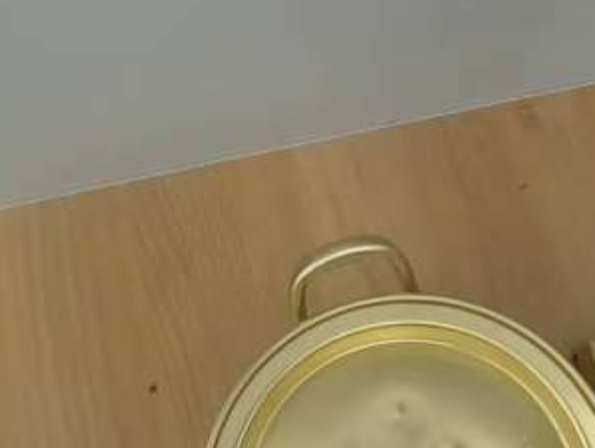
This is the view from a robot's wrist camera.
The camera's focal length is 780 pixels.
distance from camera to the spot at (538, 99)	44.9 centimetres
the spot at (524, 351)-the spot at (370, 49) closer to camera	The spot at (524, 351)
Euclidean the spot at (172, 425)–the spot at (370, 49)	20.9 centimetres
